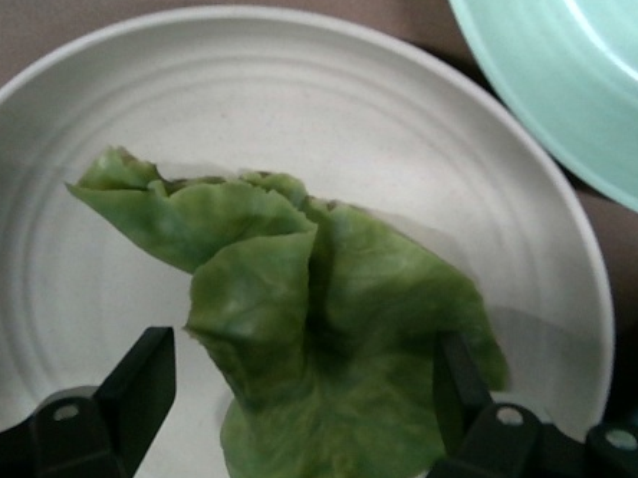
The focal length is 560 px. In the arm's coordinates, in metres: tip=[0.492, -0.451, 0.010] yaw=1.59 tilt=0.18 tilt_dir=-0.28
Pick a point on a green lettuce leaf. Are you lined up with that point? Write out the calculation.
Green lettuce leaf: pixel (335, 345)
Where the gripper would land: (304, 367)
Offset right in the image ≈ 0.009 m
Offset up in the image ≈ 0.008 m
Image right, in the arm's axes = (cos(yaw), sin(yaw)) = (cos(1.59), sin(1.59)) = (-0.019, 1.000)
Image up, in the arm's axes = (-sin(yaw), cos(yaw)) = (-1.000, -0.019)
Move = offset right · image right + offset up · image up = 0.009 · (-0.019, 1.000) + 0.008 · (-1.000, -0.019) = (-0.008, 0.009) m
Goal = tip + move = (0.492, -0.451) + (-0.008, 0.009) = (0.484, -0.442) m
Length of the move = √((-0.008)² + 0.009²) = 0.012 m
Lined up (within 0.02 m)? 0.012 < 0.02, so yes
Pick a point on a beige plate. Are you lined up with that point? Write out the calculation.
Beige plate: pixel (19, 152)
Where the gripper would land: (304, 367)
Offset right in the image ≈ -0.075 m
Offset up in the image ≈ 0.066 m
Image right, in the arm's axes = (cos(yaw), sin(yaw)) = (cos(1.59), sin(1.59)) = (-0.019, 1.000)
Image up, in the arm's axes = (-sin(yaw), cos(yaw)) = (-1.000, -0.019)
Move = offset right · image right + offset up · image up = -0.075 · (-0.019, 1.000) + 0.066 · (-1.000, -0.019) = (-0.065, -0.076) m
Goal = tip + move = (0.492, -0.451) + (-0.065, -0.076) = (0.427, -0.527) m
Length of the move = √((-0.065)² + (-0.076)²) = 0.100 m
Lined up (within 0.02 m)? 0.100 ≥ 0.02, so no
